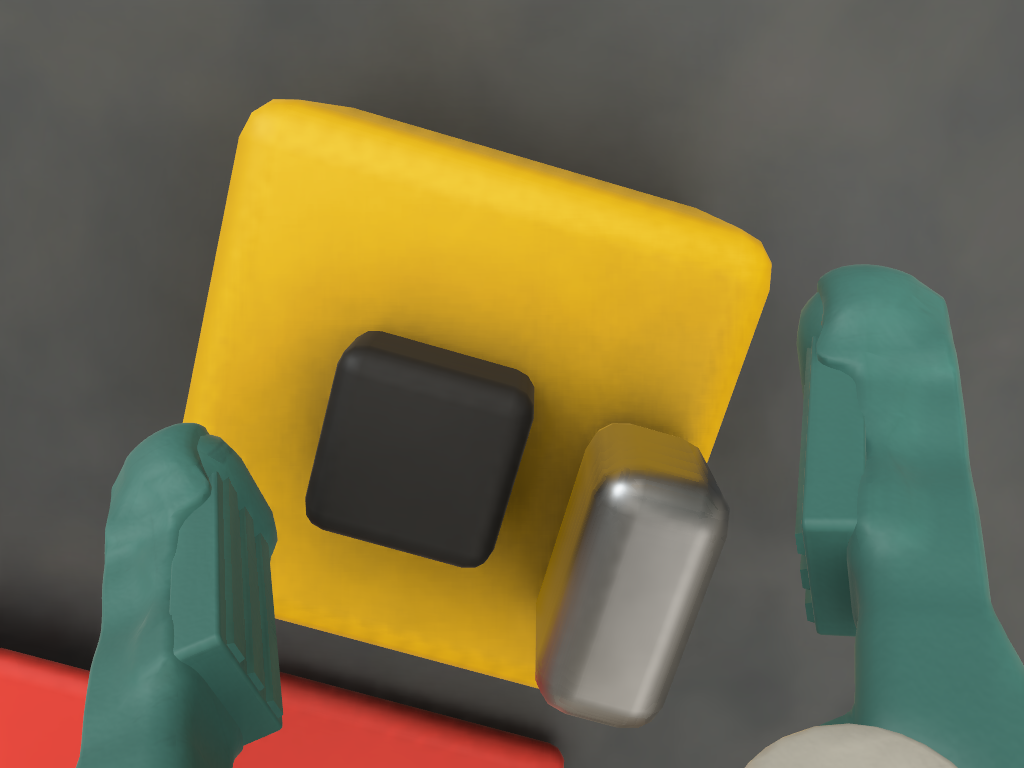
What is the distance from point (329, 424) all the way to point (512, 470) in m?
0.028

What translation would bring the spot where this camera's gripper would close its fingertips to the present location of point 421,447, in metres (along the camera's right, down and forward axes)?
(-0.014, 0.005, 0.011)

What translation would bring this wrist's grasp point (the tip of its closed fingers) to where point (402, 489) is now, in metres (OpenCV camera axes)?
(-0.017, 0.012, 0.013)

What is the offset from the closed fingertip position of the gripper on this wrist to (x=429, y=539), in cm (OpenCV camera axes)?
(-1.3, 2.0, 1.5)

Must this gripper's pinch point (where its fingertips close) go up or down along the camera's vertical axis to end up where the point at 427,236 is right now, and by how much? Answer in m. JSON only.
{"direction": "up", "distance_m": 0.027}

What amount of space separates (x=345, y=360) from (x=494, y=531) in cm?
3.4

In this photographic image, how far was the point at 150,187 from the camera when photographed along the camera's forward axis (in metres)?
0.203

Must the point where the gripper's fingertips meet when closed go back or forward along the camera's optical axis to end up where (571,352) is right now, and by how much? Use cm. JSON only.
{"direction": "forward", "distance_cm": 2.5}

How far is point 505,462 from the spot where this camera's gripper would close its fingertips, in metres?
0.014

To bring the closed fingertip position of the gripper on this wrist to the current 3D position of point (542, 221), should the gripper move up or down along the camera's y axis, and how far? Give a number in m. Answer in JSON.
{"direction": "up", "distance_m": 0.029}

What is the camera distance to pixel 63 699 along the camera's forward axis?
0.212 m

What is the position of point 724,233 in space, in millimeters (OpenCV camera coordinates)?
(34, -24, 146)

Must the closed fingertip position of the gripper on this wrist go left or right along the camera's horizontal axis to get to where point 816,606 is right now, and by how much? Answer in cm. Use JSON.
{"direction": "right", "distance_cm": 2.9}

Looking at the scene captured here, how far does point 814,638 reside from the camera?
22.7cm

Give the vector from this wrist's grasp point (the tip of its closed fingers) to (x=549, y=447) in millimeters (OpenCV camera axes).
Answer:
(6, 7, 30)

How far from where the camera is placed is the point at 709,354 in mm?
148

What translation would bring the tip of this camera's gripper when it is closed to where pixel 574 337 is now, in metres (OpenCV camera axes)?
(0.009, -0.011, 0.025)

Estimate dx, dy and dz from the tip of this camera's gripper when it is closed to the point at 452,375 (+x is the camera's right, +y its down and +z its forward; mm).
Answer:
(-9, -5, 10)

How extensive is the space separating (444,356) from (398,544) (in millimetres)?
29

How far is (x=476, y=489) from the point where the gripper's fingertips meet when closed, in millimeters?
18
